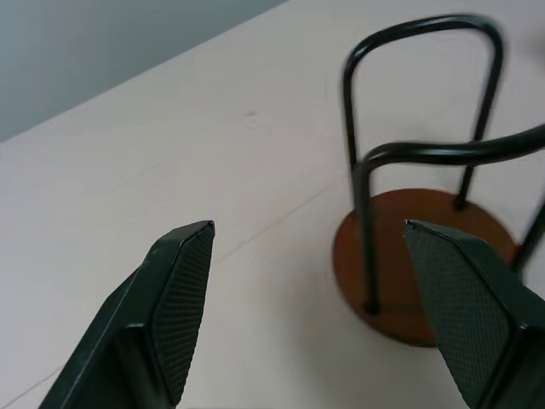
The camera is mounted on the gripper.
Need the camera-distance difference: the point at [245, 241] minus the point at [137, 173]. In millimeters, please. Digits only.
-98

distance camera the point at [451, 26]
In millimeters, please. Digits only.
135

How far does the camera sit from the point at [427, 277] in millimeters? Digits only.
91

